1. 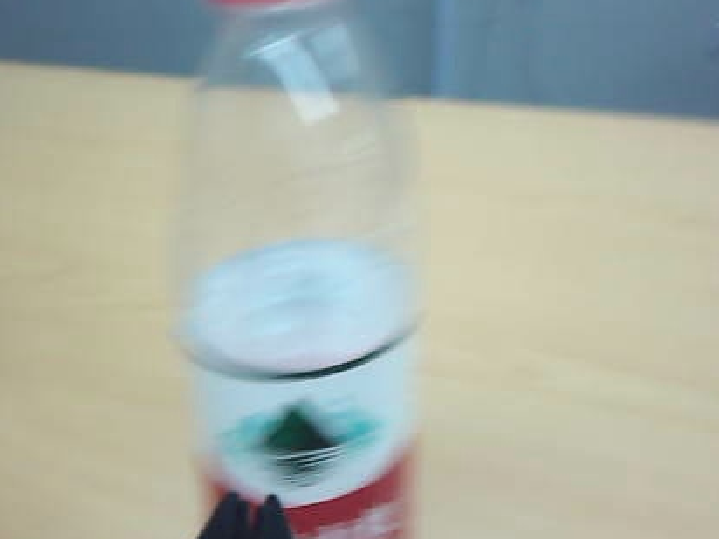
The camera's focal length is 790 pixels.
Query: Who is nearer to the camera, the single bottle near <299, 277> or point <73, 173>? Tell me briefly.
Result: The single bottle near <299, 277>.
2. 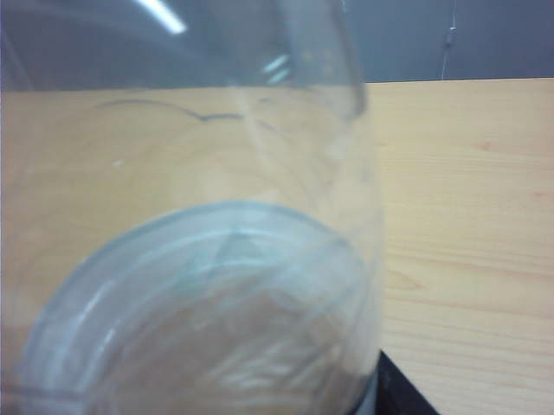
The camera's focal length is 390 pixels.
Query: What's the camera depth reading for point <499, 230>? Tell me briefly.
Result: Estimated at 269mm.
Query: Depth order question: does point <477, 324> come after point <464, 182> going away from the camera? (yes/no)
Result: No.
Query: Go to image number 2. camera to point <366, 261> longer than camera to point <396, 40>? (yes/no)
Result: No.
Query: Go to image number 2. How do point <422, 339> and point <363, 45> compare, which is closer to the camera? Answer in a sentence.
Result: It looks like point <422, 339> is nearer.
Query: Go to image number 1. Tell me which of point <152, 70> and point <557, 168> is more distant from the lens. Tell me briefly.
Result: Probably point <152, 70>.
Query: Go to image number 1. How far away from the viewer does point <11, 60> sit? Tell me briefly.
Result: Roughly 2460mm from the viewpoint.
